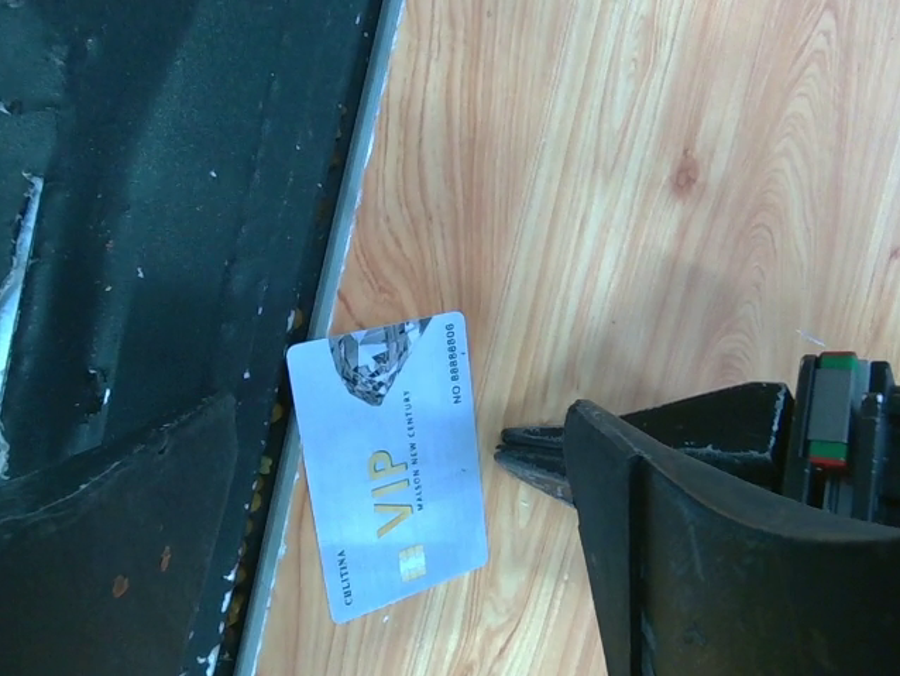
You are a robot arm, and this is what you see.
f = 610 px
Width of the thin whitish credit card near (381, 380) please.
5 centimetres
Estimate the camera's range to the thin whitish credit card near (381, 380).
17 centimetres
